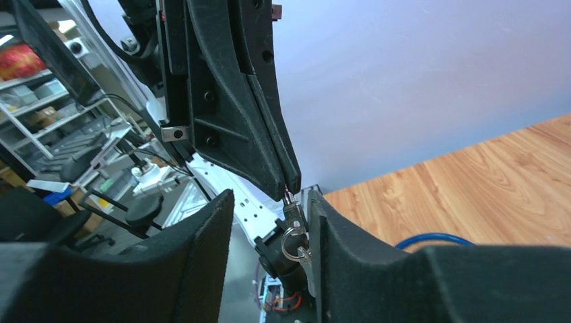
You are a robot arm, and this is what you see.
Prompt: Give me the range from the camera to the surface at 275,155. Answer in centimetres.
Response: 15.0

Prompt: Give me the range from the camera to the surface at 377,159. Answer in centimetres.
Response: 76.5

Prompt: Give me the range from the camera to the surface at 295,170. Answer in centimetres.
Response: 14.8

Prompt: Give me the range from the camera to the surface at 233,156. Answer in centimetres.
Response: 18.2

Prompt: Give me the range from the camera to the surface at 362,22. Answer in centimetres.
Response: 60.6

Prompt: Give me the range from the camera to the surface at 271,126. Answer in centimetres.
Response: 15.5

